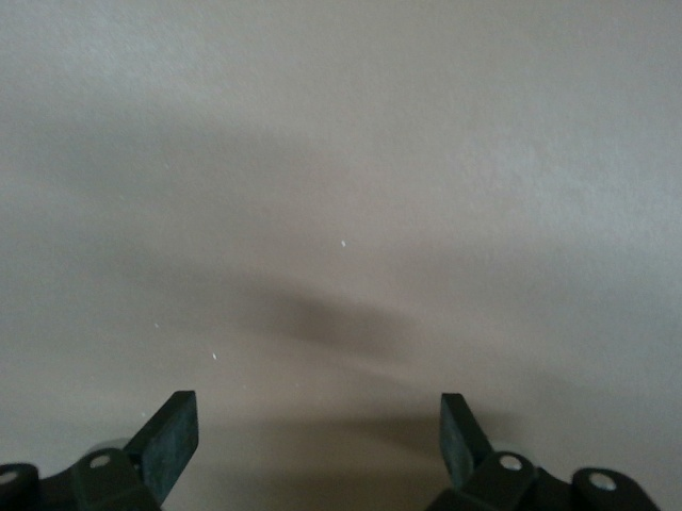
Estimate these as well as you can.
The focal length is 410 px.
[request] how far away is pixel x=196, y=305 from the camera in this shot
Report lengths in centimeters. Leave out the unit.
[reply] 22
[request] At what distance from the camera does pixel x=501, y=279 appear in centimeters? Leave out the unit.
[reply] 21
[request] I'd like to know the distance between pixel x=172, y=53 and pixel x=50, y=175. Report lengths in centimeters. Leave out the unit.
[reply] 9
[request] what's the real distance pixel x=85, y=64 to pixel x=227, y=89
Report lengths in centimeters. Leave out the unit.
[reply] 7
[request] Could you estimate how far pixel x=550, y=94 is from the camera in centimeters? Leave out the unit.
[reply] 19
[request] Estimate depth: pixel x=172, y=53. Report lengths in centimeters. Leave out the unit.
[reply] 19
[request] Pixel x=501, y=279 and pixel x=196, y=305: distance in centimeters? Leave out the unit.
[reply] 16
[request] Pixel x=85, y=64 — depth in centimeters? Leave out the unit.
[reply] 20
